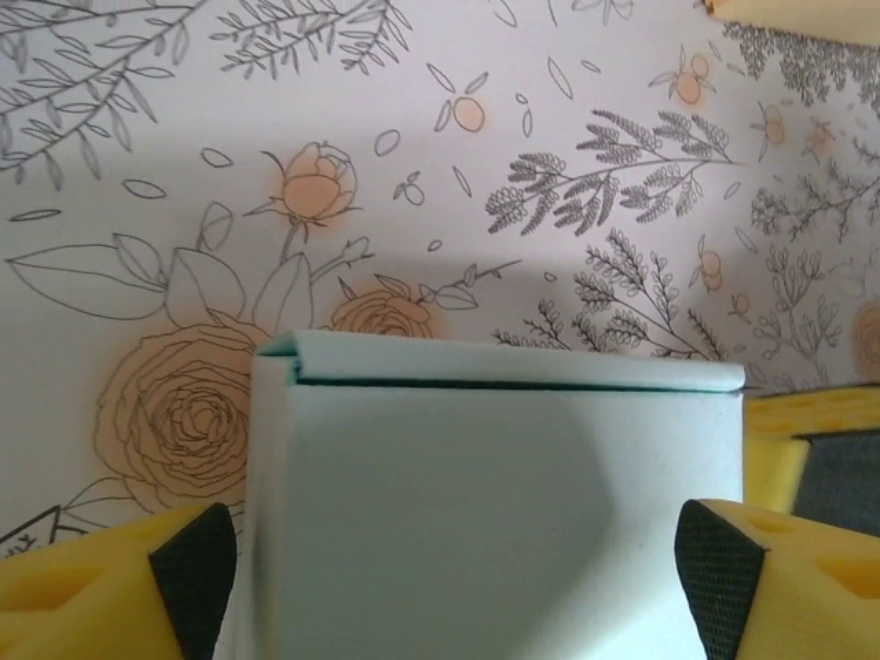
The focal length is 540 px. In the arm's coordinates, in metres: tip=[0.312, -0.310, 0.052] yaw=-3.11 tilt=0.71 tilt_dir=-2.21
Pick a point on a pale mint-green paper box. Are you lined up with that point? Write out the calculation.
Pale mint-green paper box: at (495, 495)
Spot straight below the gripper: (454, 526)
Offset right in the image ~ 0.004 m
Offset up in the image ~ 0.007 m
Image right, in the arm's axes = (cos(yaw), sin(yaw)) = (cos(-3.11), sin(-3.11)) = (-1.000, -0.032)
Image up, in the arm's axes = (-sin(yaw), cos(yaw)) = (0.032, -1.000)
Move = offset right * image right + offset up * image up = 0.004 * (-1.000, -0.032) + 0.007 * (0.032, -1.000) = (-0.004, -0.007) m
Goal = tip + move = (0.312, -0.310) + (-0.004, -0.007) = (0.308, -0.317) m
Distance to move = sqrt((-0.004)**2 + (-0.007)**2) = 0.008 m
Lined up (within 0.02 m)? 0.008 < 0.02, so yes
